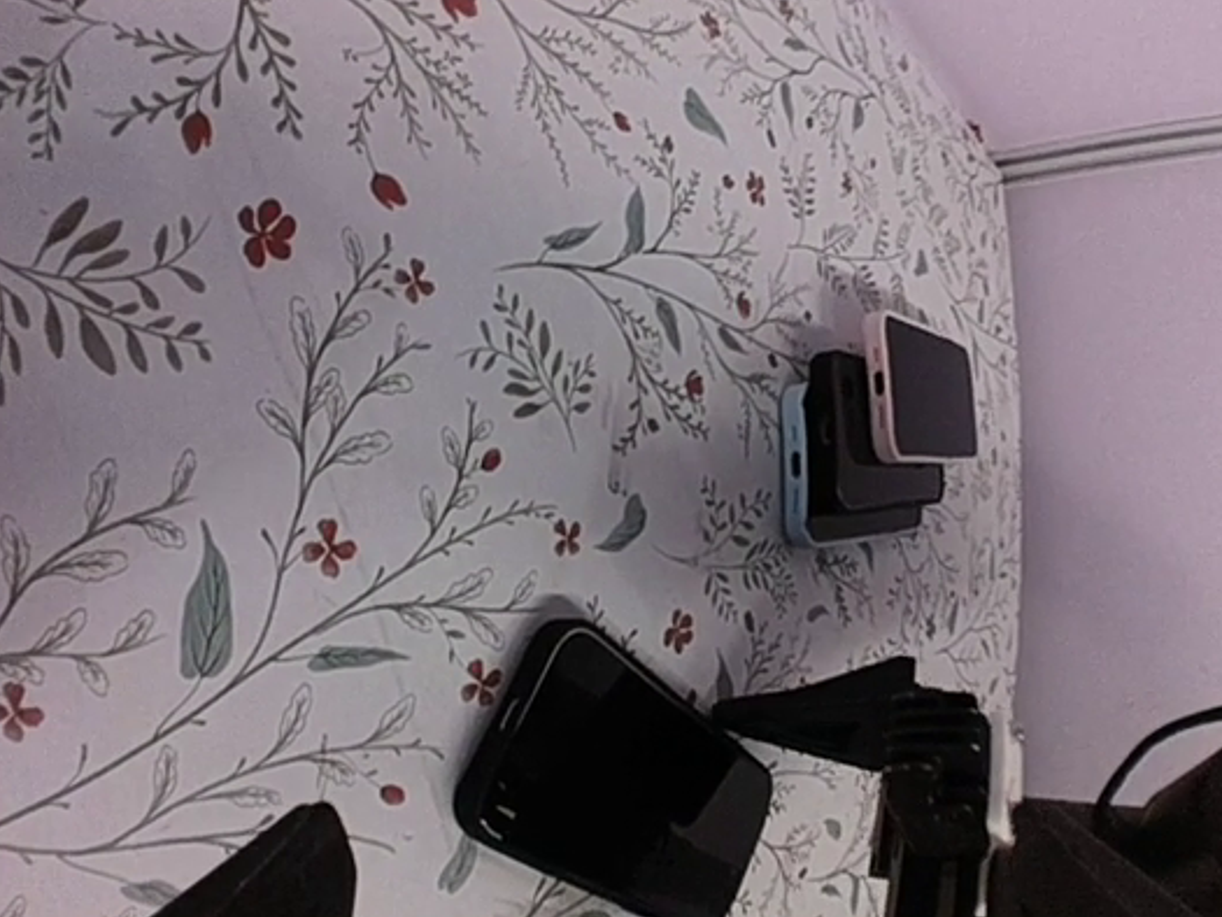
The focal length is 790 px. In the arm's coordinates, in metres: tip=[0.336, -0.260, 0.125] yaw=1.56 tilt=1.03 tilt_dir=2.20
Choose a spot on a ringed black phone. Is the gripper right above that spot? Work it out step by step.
Ringed black phone: at (601, 780)
Going straight down, the gripper lands at: (266, 703)
Error right in the picture ≈ 0.107 m
Error up in the picture ≈ -0.039 m
Picture right, in the arm's axes = (cos(yaw), sin(yaw)) = (cos(1.56), sin(1.56)) = (0.011, 1.000)
Picture up, in the arm's axes = (-sin(yaw), cos(yaw)) = (-1.000, 0.011)
Move = error right × picture right + error up × picture up = 0.107 × (0.011, 1.000) + (-0.039) × (-1.000, 0.011) = (0.040, 0.107) m
Target = tip + move = (0.336, -0.260) + (0.040, 0.107) = (0.376, -0.153) m
Length of the move = √(0.040² + 0.107²) = 0.114 m
Lined up (within 0.02 m)? 0.114 ≥ 0.02, so no
